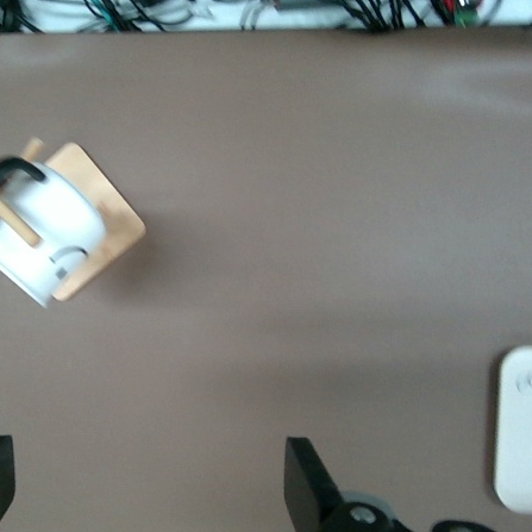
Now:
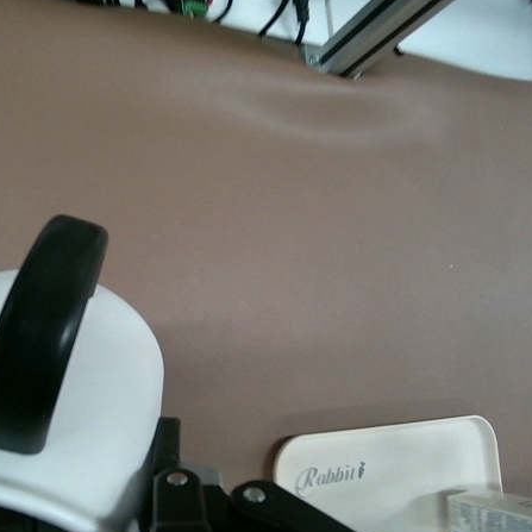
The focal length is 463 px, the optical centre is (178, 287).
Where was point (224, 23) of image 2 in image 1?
[492, 23]
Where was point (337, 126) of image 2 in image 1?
out of view
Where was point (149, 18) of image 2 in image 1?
[425, 34]
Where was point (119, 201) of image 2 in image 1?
[396, 178]
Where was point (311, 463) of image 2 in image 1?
[530, 367]
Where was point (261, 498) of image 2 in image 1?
on the gripper
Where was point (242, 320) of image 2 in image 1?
[483, 263]
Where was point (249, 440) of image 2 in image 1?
[480, 347]
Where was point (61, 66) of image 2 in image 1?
[360, 85]
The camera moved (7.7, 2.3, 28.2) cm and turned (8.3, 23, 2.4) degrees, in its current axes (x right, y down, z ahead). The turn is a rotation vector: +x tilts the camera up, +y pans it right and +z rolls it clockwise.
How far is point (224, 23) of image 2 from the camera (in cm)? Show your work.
Match in image 1: (492, 23)
Lens distortion: small
Without the rotation = (492, 23) rotated by (-8.3, -23, -2.4) degrees = (251, 130)
Parallax in y = 130 - 23 = 107 px
Pixels from centre = 130 - 287 = -157 px
Depth = (focal length × move down - pixels from centre × move ahead) / parallax = (463 × 2.3 - (-157) × 28.2) / 107 = (1064.9 - (-4427.4)) / 107 = 5492.3 / 107 = 51.3 cm
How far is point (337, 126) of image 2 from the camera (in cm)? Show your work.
Match in image 1: out of view, so can't triangulate
Depth by eye ≈ 53.1 cm
